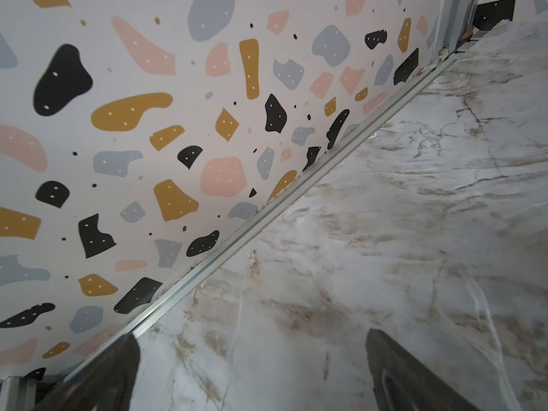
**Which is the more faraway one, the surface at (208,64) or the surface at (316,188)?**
surface at (316,188)

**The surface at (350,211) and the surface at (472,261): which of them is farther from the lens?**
surface at (350,211)

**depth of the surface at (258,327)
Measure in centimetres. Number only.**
18.8

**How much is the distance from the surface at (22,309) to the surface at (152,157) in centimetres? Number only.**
19.6

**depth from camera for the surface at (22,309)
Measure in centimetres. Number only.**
20.5

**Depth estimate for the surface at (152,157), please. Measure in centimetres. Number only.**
21.8

